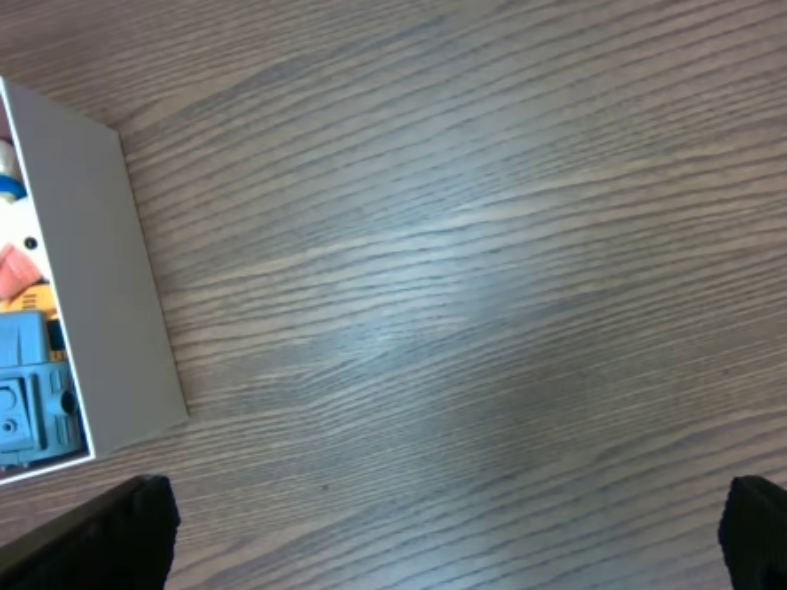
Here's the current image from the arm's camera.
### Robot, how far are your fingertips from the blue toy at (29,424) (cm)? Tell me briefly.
My estimate: 29.2 cm.

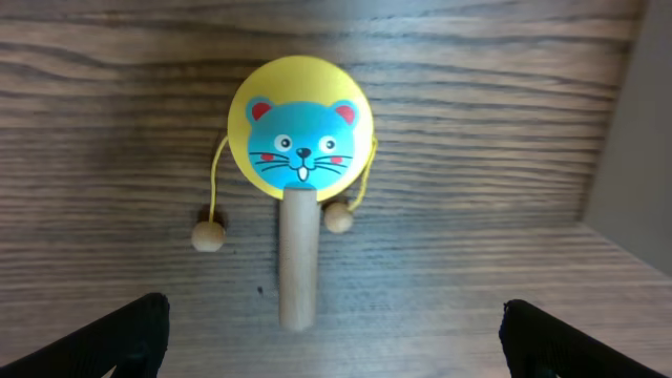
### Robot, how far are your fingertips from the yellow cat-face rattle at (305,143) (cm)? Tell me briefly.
My estimate: 5.5 cm.

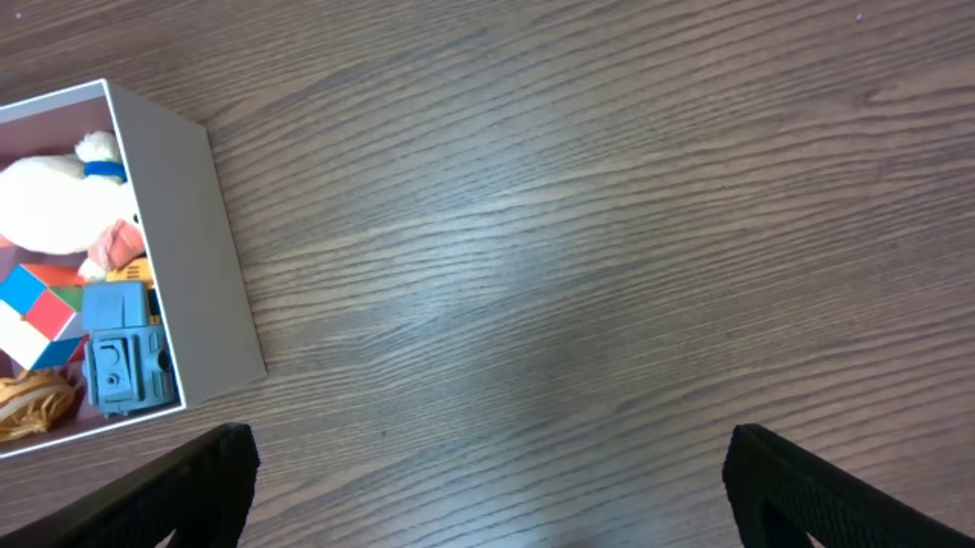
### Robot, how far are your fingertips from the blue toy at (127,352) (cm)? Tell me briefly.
My estimate: 29.1 cm.

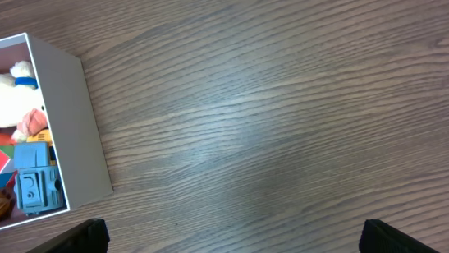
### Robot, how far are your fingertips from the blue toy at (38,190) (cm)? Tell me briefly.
My estimate: 29.1 cm.

